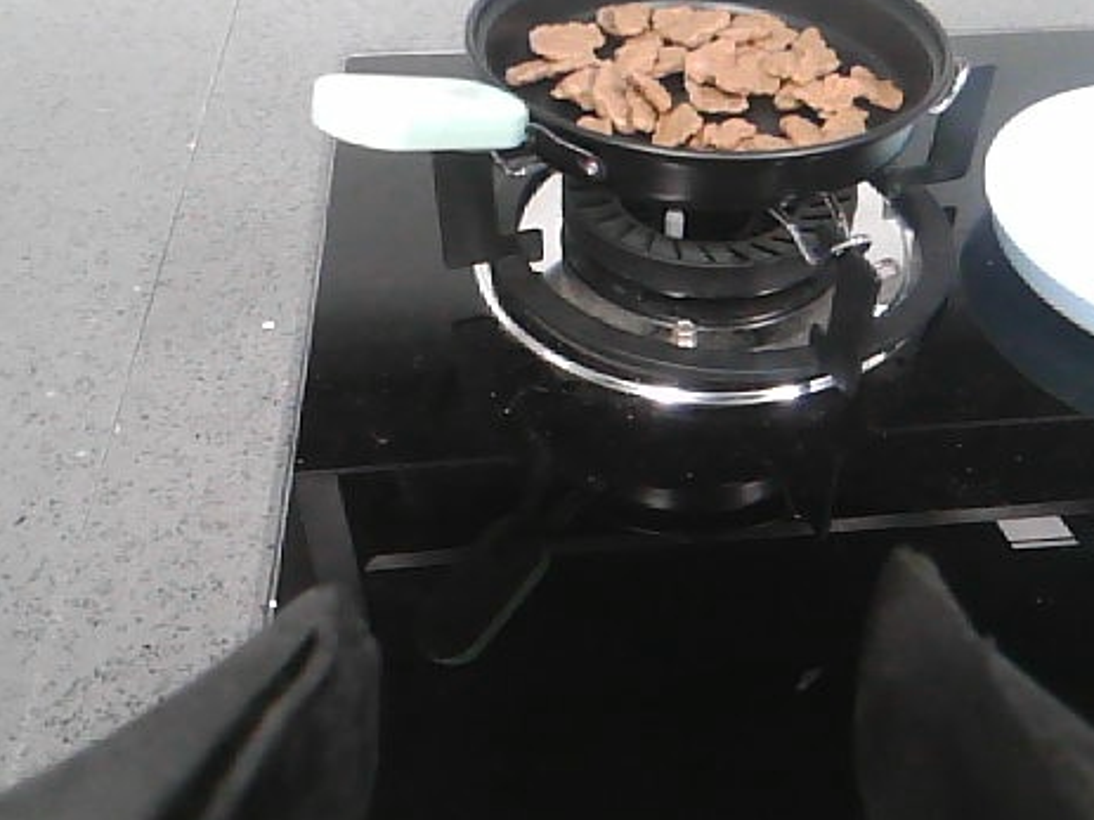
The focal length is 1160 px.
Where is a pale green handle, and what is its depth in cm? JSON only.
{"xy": [374, 112], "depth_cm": 29.2}
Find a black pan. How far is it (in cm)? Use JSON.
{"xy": [880, 29], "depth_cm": 43.0}
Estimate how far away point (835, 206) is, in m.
0.379
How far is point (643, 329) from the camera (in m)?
0.403
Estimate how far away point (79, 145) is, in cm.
51.3
